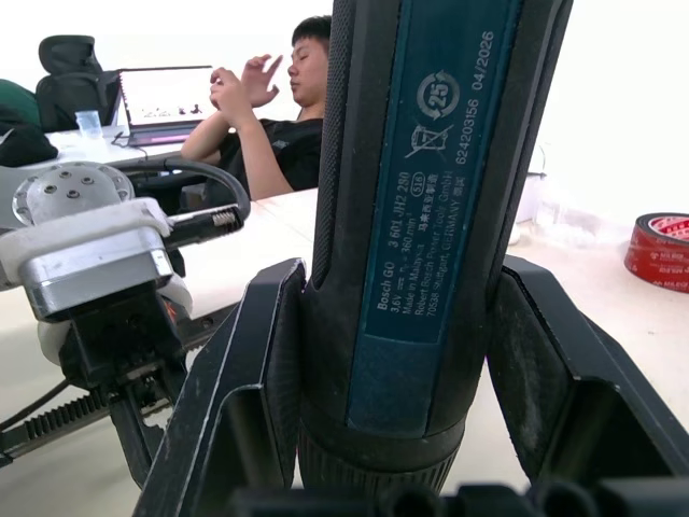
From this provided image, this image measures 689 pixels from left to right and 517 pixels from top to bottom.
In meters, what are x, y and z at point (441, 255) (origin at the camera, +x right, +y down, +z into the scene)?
(0.016, 0.001, 0.068)

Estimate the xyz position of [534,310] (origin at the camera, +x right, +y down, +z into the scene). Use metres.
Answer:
(0.030, 0.009, 0.066)

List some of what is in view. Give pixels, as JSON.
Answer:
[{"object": "seated person", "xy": [269, 125]}]

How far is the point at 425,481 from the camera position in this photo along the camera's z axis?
86mm

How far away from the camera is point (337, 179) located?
0.220ft

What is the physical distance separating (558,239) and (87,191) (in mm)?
528

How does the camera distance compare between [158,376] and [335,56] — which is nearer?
[335,56]

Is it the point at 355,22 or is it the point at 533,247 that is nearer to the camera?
the point at 355,22

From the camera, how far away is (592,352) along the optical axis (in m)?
0.061

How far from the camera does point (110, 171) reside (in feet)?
0.657

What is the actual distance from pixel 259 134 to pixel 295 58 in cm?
22.5

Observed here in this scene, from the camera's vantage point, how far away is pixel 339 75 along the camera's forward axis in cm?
6.3

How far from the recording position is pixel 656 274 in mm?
456

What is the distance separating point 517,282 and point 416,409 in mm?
30

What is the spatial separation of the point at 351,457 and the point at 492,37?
0.078 meters

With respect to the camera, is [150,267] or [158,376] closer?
[150,267]

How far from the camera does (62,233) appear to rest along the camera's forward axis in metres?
0.114

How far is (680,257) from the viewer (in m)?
0.436
